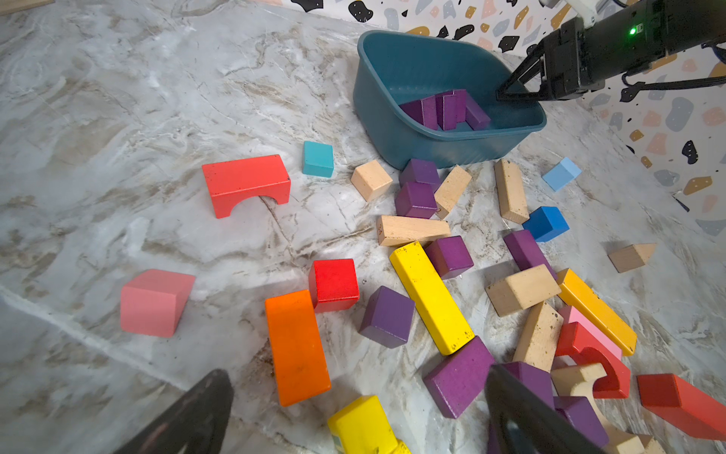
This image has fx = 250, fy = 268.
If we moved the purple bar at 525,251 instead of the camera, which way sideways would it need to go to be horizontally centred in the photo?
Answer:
left
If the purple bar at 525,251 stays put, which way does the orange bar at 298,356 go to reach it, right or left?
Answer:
right
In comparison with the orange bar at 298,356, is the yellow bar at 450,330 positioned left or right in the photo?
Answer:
right
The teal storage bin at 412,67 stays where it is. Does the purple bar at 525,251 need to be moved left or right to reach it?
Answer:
left
